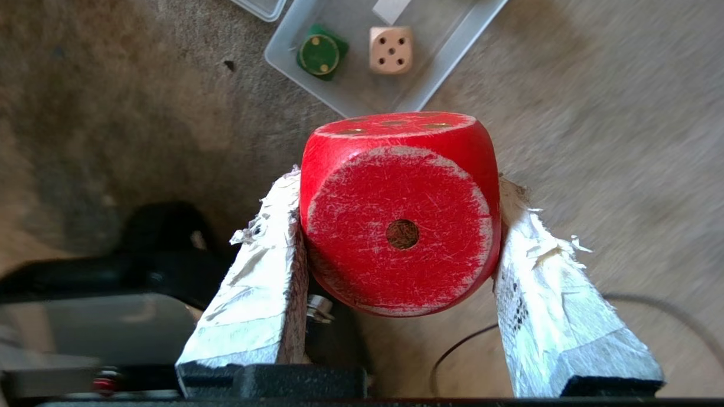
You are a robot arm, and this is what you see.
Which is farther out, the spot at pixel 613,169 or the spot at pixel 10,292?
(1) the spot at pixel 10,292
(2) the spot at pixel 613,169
2

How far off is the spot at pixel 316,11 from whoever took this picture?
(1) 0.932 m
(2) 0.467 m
2

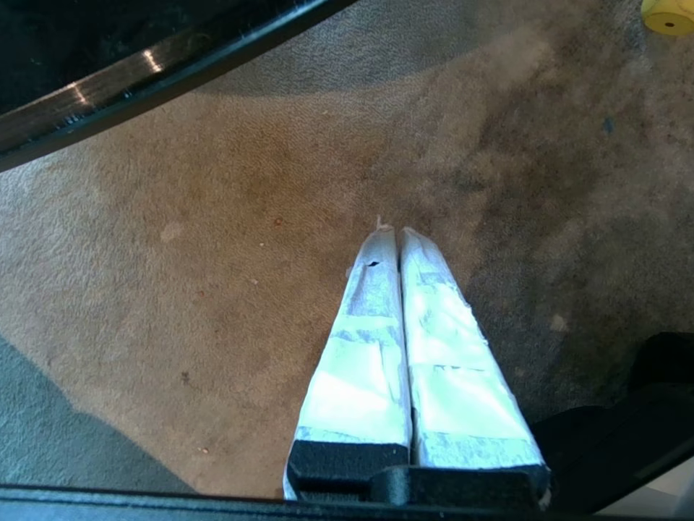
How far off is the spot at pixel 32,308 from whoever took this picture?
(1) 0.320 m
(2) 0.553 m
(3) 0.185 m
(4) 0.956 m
2

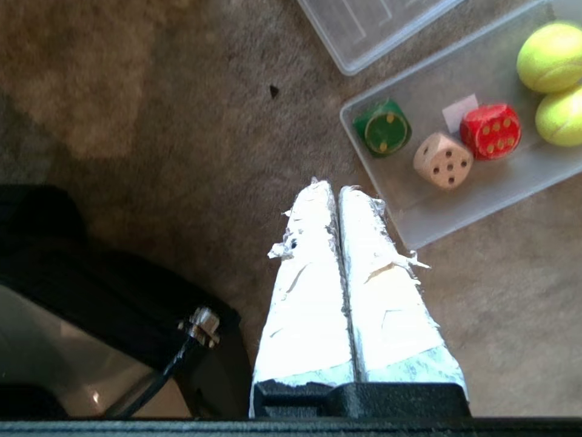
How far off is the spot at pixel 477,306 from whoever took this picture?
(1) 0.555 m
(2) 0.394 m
1

